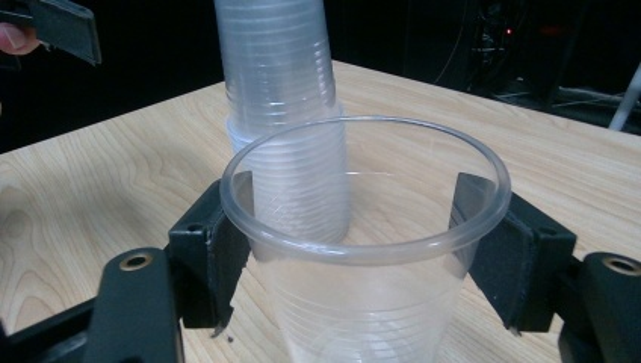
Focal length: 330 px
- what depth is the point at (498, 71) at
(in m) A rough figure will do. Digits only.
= 1.67
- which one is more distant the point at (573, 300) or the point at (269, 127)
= point at (269, 127)
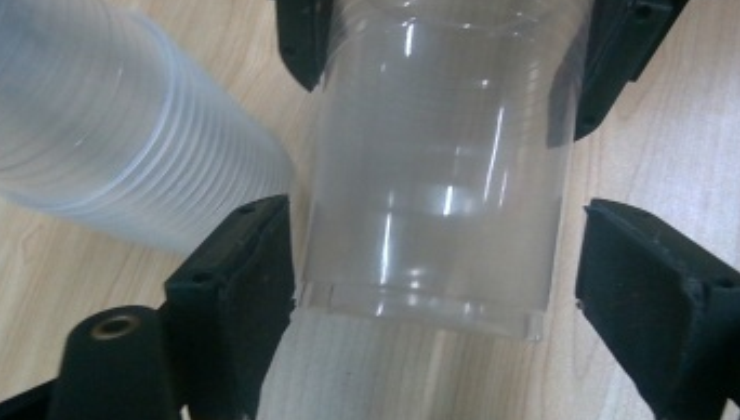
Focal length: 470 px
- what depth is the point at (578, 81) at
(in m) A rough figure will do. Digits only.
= 0.10
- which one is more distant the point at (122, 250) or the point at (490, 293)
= point at (122, 250)
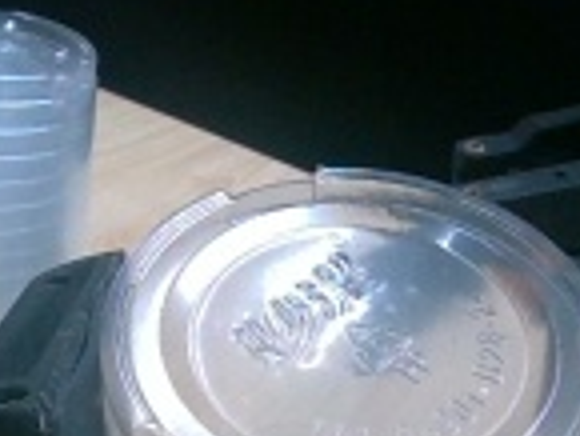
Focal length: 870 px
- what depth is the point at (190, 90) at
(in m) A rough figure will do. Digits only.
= 1.19
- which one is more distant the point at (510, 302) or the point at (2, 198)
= point at (2, 198)
